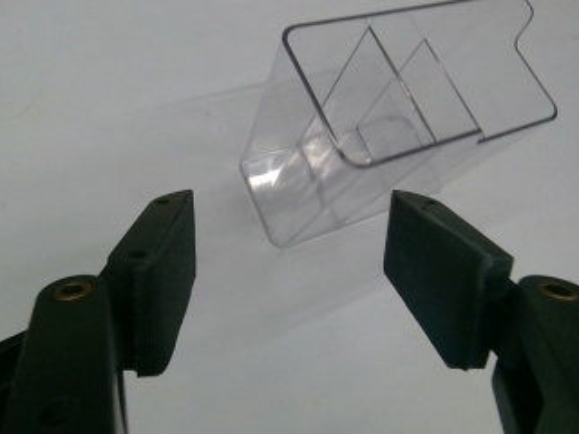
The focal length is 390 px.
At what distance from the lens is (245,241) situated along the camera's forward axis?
0.217 m

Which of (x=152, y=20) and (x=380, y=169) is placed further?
(x=152, y=20)

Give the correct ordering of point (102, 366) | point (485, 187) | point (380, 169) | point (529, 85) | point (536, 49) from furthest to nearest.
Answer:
point (536, 49) > point (485, 187) > point (529, 85) > point (380, 169) > point (102, 366)

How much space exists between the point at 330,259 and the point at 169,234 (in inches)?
6.09

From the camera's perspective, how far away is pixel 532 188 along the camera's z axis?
0.290m

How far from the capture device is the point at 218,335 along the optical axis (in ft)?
0.645

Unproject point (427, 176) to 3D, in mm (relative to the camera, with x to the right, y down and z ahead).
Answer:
(66, -20, 193)

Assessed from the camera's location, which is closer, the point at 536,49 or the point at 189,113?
the point at 189,113

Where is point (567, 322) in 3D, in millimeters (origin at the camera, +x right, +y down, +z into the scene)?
(45, 17, 66)

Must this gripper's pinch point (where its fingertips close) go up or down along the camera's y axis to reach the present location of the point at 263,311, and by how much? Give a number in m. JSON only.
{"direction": "down", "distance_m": 0.048}

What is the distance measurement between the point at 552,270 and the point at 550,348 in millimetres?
248

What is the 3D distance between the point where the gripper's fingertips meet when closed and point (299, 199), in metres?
0.074

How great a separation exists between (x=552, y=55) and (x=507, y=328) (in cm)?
36.9

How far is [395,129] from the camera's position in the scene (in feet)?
0.853

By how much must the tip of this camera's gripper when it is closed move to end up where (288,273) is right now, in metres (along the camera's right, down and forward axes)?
(-0.004, 0.029, 0.106)

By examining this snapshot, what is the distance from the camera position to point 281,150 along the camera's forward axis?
18.2 cm

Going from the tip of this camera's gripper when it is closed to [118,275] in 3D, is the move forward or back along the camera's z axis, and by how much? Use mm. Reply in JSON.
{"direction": "back", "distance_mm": 41}

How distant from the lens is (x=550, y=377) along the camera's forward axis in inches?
2.32

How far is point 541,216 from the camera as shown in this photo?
0.283 m

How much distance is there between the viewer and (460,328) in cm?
8.1

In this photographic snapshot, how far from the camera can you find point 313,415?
197 millimetres

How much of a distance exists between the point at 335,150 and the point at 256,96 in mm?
136

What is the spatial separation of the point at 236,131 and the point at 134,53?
8.1 cm

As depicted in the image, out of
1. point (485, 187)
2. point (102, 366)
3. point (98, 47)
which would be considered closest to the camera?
point (102, 366)

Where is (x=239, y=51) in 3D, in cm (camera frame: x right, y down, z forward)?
(-3.4, -11.1, 26.0)

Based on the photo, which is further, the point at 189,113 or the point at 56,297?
the point at 189,113

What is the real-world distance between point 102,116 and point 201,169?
0.064m
